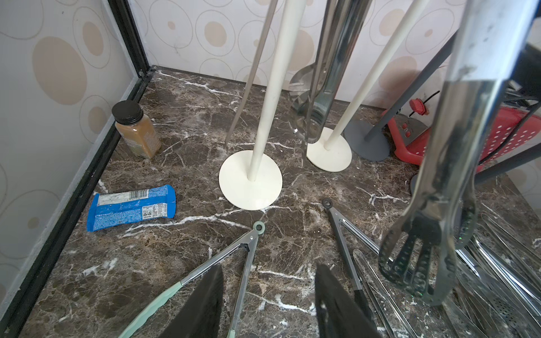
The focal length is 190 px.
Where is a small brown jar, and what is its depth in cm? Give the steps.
Position in the image: (134, 126)
Edge pixels: (122, 137), (150, 119)
Apparent span = √((150 - 122)² + (137 - 119)²) = 33 px
Real span ≈ 5.7 cm
Distance from the camera = focal length · real span / apparent span = 190 · 5.7 / 33 = 32.8 cm
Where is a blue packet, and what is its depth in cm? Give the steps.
Position in the image: (132, 207)
Edge pixels: (127, 191), (132, 222)
Apparent span = √((132 - 127)² + (222 - 191)²) = 31 px
Real span ≈ 5.4 cm
Distance from the camera = focal length · real span / apparent span = 190 · 5.4 / 31 = 33.1 cm
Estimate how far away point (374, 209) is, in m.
0.440
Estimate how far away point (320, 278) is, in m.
0.088
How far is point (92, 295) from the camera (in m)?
0.274
